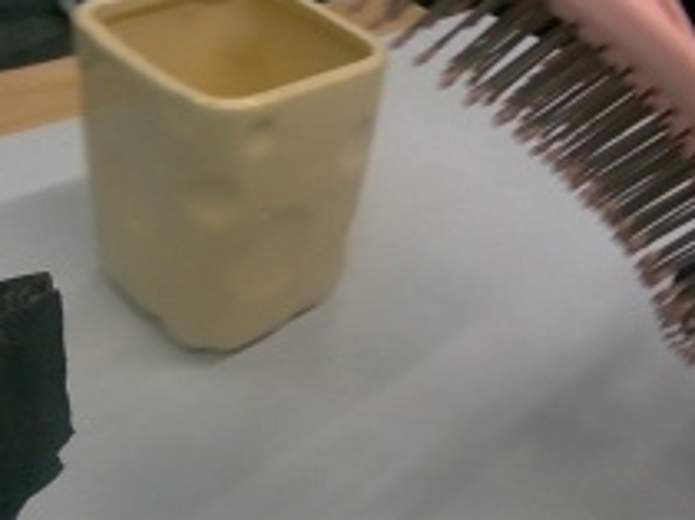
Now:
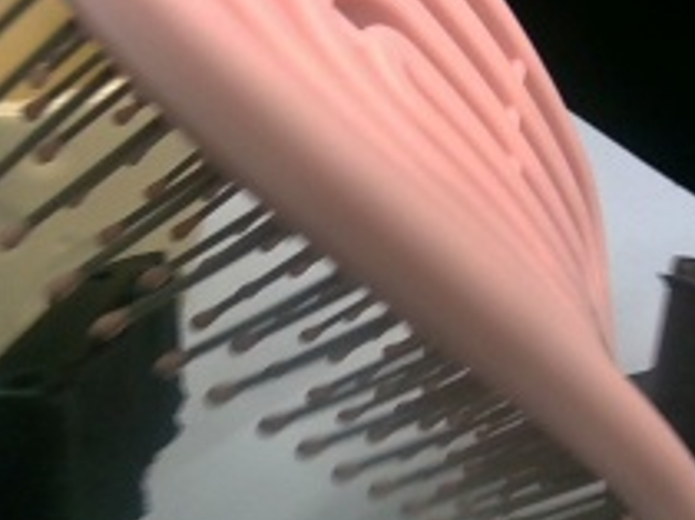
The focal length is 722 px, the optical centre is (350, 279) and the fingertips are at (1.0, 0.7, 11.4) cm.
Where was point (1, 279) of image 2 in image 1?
[227, 247]
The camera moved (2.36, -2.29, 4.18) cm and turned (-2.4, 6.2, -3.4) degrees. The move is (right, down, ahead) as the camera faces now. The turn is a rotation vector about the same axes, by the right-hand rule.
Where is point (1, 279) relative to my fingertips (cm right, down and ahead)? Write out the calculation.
In image 1: (227, 247)
Lens distortion: small
Without the rotation = (227, 247) rotated by (2.4, -6.2, 3.4) degrees = (147, 206)
Shift in x = 147 - 1 = 146 px
Pixels from centre = 147 - 350 = -203 px
Depth = (focal length * move right - pixels from centre * move ahead) / shift = (722 * 2.36 - (-203) * 4.18) / 146 = (1703.92 - (-848.54)) / 146 = 2552.46 / 146 = 17.5 cm
Right of the camera = (x - centre x) * depth / focal length = (1 - 350) * 17.5 / 722 = -8.5 cm
Down from the camera = (y - centre y) * depth / focal length = (279 - 279) * 17.5 / 722 = 0.0 cm
From the fingertips = (right, down, depth) - fingertips = (-8.5, 0.0, 17.5) - (1.0, 0.7, 11.4) = (-9.5, -0.7, 6.1) cm
Is that point where the fingertips would close? no
